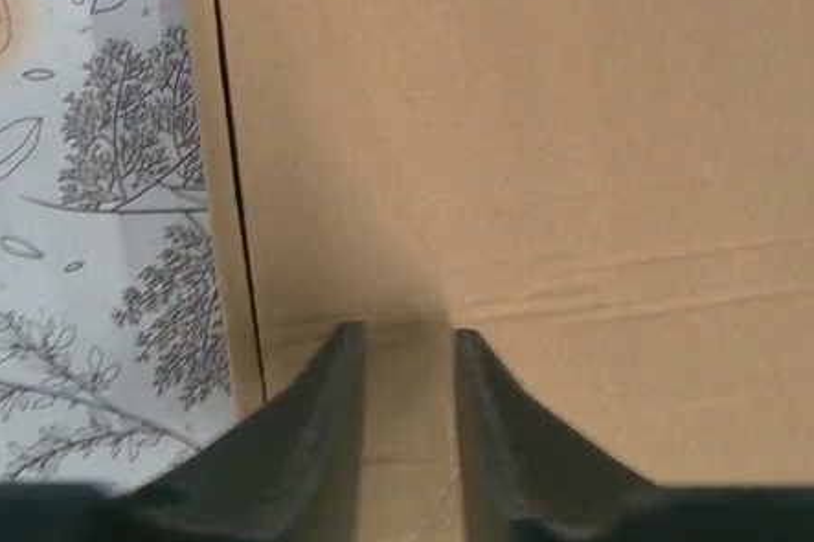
tool tip to the box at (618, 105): 6.6 centimetres
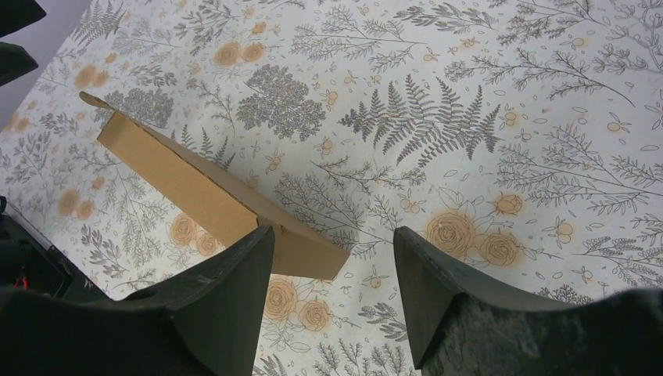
tool tip to the cardboard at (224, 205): 9.8 centimetres
